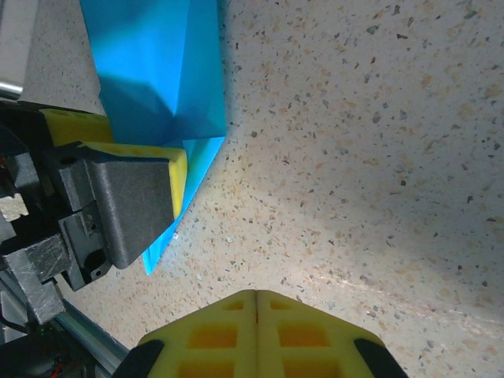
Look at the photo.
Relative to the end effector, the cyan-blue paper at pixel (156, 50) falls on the left.
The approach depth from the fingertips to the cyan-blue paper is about 12.9 cm.
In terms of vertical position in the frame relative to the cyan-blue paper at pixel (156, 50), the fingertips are further down.
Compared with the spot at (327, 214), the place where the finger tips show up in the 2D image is lower.
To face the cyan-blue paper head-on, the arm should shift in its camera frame up.
